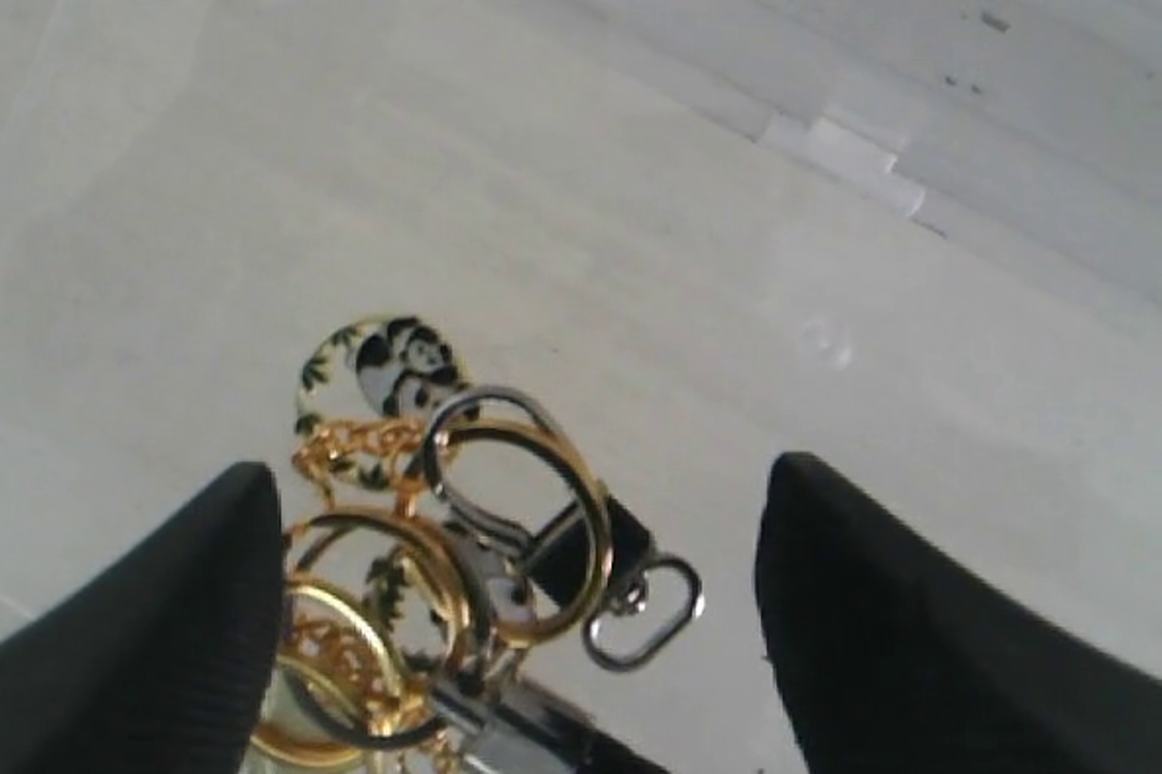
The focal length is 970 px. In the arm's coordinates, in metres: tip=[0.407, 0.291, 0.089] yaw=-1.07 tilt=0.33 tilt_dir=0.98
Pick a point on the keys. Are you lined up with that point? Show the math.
Keys: pixel (439, 497)
Where the gripper would land: (534, 507)
Gap right in the picture ≈ -0.012 m
Gap up in the picture ≈ 0.001 m
Picture right, in the arm's axes = (cos(yaw), sin(yaw)) = (cos(-1.07), sin(-1.07)) = (0.480, -0.877)
Picture up, in the arm's axes = (-sin(yaw), cos(yaw)) = (0.877, 0.480)
Move = gap right * picture right + gap up * picture up = -0.012 * (0.480, -0.877) + 0.001 * (0.877, 0.480) = (-0.005, 0.011) m
Goal = tip + move = (0.407, 0.291) + (-0.005, 0.011) = (0.402, 0.302) m
Distance to move = sqrt((-0.005)^2 + 0.011^2) = 0.012 m
Lined up (within 0.02 m)? 0.012 < 0.02, so yes
